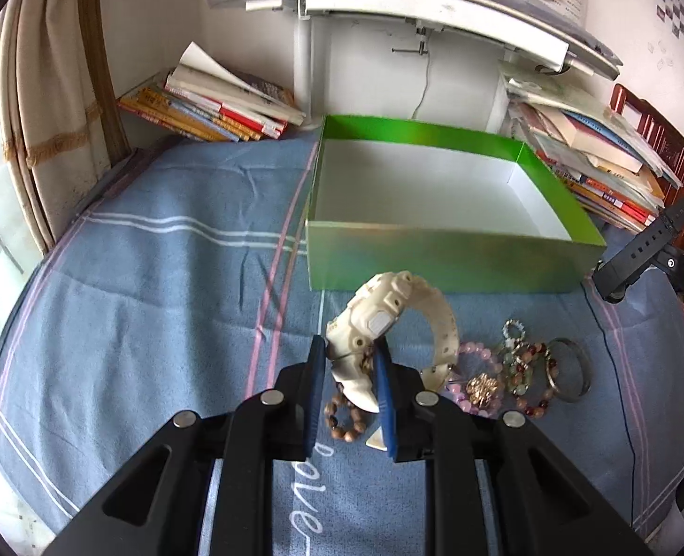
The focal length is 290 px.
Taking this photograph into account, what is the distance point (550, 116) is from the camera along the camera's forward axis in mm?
272

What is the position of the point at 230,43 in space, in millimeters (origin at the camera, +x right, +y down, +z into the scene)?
(-213, -437, 377)

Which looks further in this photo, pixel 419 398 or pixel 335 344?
pixel 335 344

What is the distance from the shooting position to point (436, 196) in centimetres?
32.3

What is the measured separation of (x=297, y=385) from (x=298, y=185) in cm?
28.2

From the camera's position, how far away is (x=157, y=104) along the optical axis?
33.8 cm

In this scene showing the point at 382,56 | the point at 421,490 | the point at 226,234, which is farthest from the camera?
the point at 382,56

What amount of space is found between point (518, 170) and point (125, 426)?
1.705 feet

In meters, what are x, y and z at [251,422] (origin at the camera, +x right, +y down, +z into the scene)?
(-0.023, 0.037, 0.065)

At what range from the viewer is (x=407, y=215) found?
29.7 centimetres

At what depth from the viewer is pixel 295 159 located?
1.188 ft

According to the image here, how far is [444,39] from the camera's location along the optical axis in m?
0.354

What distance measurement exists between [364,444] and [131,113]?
21.82 inches

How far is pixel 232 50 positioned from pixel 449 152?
0.441 metres

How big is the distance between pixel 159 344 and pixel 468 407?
237mm

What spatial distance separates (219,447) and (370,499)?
0.415ft

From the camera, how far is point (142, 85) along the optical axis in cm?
33.5

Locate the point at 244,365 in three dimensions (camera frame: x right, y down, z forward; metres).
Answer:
(-0.070, 0.063, 0.192)

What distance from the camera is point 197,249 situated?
25.4 cm

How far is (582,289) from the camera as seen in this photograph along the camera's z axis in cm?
24.4

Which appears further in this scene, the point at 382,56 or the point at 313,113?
the point at 313,113

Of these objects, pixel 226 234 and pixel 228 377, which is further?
pixel 226 234

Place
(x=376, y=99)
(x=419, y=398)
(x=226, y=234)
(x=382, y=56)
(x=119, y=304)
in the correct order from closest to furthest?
(x=419, y=398) < (x=119, y=304) < (x=226, y=234) < (x=382, y=56) < (x=376, y=99)
